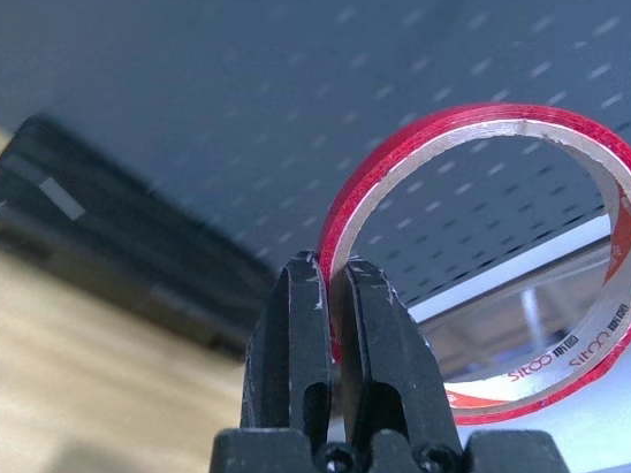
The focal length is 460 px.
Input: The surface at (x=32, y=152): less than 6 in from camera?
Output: No
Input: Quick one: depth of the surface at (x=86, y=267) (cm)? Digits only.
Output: 23.8
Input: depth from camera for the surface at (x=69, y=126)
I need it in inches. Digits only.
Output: 10.5
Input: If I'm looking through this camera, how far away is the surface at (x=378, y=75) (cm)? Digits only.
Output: 26.4
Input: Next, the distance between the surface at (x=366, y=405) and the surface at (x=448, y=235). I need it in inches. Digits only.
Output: 11.5
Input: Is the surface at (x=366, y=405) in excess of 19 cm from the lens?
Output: No
